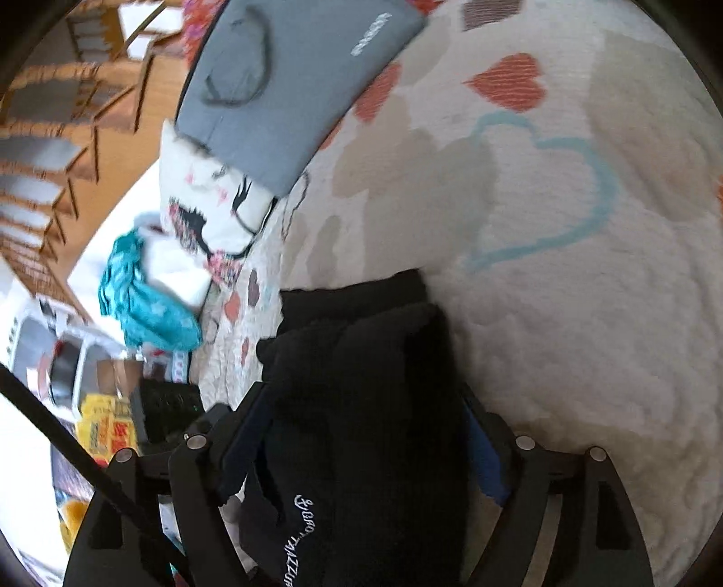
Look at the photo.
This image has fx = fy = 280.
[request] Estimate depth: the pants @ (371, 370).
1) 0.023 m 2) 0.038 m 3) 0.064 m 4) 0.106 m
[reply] 4
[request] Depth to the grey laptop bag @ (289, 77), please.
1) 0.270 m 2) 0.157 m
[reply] 1
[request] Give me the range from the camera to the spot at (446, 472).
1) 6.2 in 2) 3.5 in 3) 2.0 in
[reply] 2
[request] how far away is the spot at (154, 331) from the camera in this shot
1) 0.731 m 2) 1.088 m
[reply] 1
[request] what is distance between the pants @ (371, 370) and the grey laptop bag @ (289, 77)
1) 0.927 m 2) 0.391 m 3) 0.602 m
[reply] 2
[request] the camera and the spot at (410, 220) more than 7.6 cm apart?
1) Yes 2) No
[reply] 1
